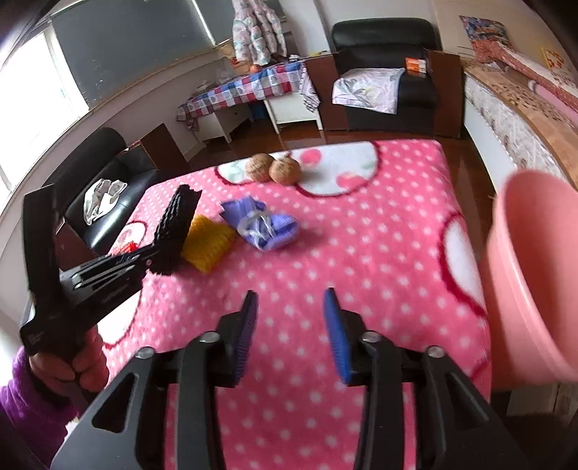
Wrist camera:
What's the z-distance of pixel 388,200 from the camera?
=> Somewhere near 20.2 cm.
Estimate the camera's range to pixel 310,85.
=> It's 112.9 cm away.
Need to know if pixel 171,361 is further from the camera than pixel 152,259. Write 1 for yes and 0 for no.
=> 0
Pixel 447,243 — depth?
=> Close to 14.5 cm.
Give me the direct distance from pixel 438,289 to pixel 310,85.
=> approx 139.6 cm
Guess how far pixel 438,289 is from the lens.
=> Pixel 438,289 sits about 13.1 cm away.
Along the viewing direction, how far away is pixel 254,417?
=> Close to 11.5 cm.
